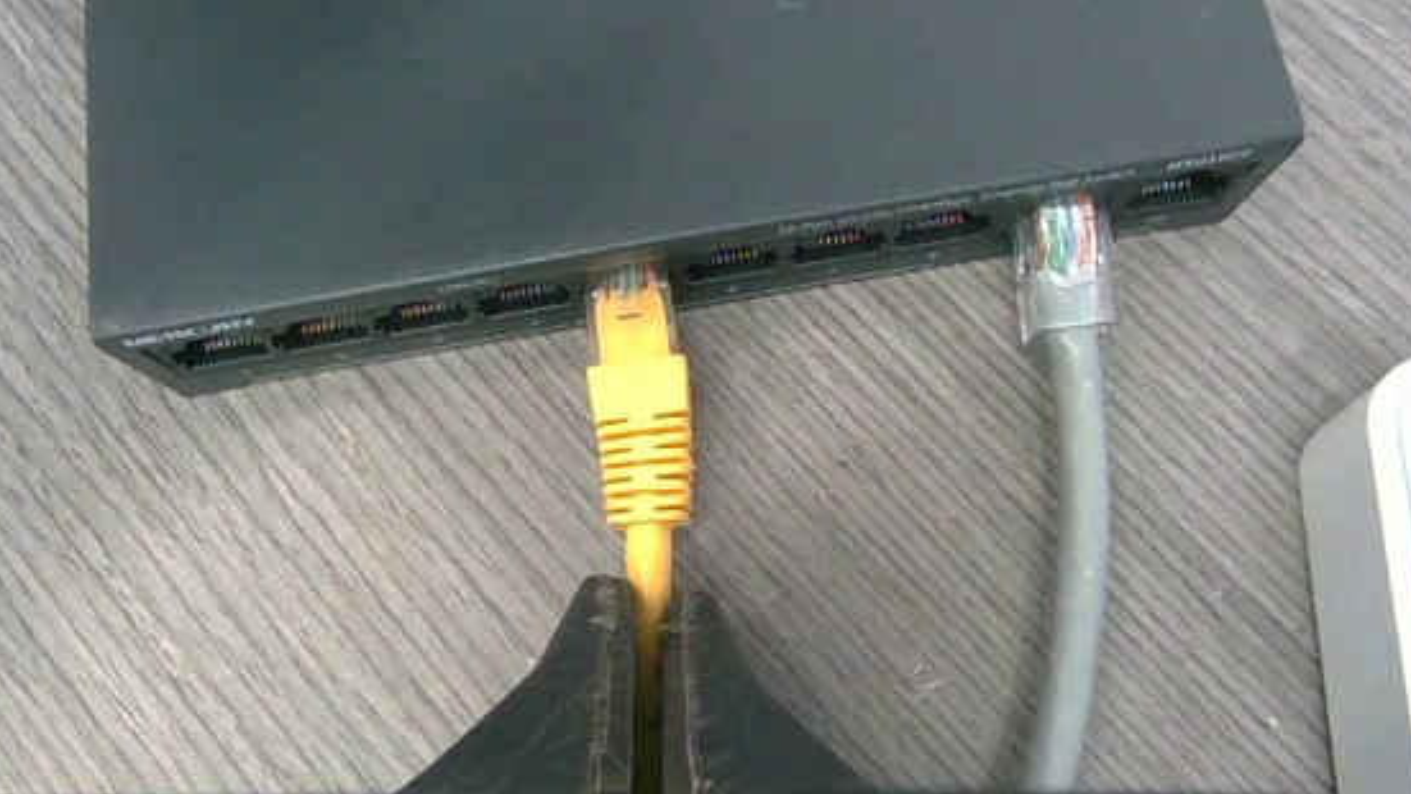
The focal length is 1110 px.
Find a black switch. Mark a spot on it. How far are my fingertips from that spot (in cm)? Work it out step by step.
Where the fingertips would meet: pixel (653, 617), depth ≈ 14.9 cm
Black switch: pixel (679, 34), depth ≈ 14.4 cm
Ahead = object depth - fingertip depth = 14.4 - 14.9 = -0.5 cm
Right of the fingertips ≈ 0.4 cm
Down from the fingertips ≈ -7.6 cm
Straight-line distance = √(ahead² + right² + down²) = √((-0.5)² + 0.4² + (-7.6)²) = 7.6 cm
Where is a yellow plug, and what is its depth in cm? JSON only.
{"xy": [638, 380], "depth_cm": 14.4}
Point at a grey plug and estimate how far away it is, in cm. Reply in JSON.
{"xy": [1069, 277], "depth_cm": 14.5}
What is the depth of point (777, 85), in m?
0.142
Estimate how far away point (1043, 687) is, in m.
0.145
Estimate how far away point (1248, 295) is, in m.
0.159
